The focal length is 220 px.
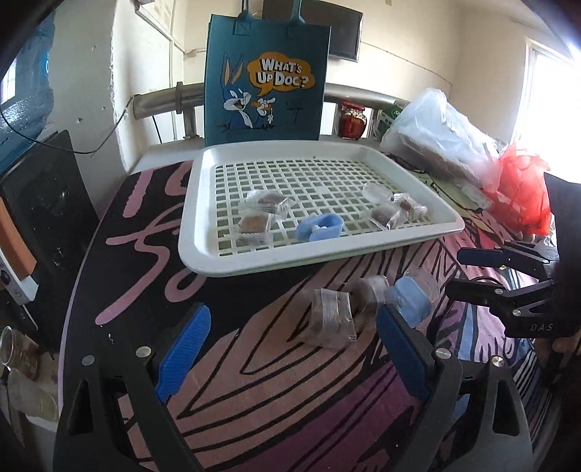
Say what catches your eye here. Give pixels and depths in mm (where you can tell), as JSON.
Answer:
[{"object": "red bag", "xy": [523, 196]}, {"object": "blue cap", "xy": [320, 226], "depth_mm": 199}, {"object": "white slotted tray", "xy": [254, 260], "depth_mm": 148}, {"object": "clear lid", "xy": [376, 192]}, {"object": "red jar", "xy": [350, 120], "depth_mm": 511}]

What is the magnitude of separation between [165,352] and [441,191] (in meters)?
0.479

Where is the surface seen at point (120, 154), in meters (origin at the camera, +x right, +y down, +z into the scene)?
(-0.334, -0.173, 0.312)

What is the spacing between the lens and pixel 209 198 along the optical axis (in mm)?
243

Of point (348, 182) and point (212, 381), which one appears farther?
point (348, 182)

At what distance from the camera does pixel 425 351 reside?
0.067 meters

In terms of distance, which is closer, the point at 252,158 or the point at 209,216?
the point at 209,216

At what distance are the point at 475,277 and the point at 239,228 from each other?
267mm

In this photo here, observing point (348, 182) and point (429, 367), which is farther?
point (348, 182)

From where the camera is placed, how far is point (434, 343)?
0.143 m

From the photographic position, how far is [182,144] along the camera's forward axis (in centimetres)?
42.5

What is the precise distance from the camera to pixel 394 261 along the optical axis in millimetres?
212

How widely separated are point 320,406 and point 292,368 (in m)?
0.032

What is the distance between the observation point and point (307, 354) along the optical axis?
0.137 m

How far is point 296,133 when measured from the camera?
0.456 metres

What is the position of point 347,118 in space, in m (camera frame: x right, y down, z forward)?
(0.146, -0.331, 0.510)

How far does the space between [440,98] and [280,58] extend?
13.81 inches

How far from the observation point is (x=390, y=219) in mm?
213
